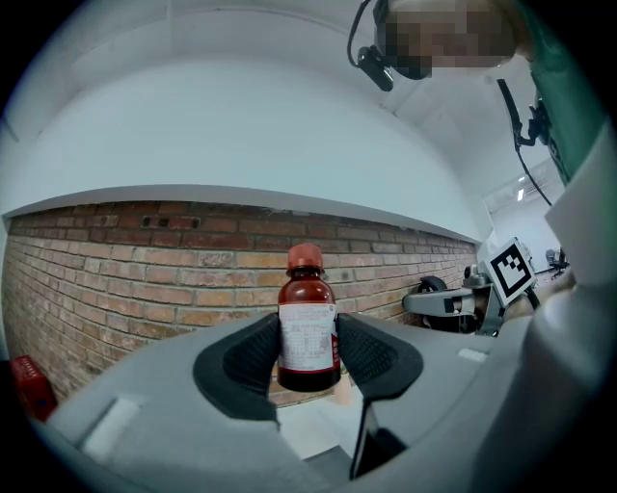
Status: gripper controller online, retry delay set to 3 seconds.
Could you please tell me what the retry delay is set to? 3 seconds
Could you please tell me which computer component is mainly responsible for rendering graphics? The GPU (graphics processing unit)
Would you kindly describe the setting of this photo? It is an indoor space with a brick wall below a plain white upper section.
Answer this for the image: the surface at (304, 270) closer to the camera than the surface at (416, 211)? yes
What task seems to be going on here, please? The gripper seems to be picking up or moving a bottle.
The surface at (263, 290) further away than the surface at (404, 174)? no
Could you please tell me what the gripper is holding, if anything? A small brown bottle with a label
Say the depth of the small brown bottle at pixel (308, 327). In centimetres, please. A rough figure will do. 9 cm
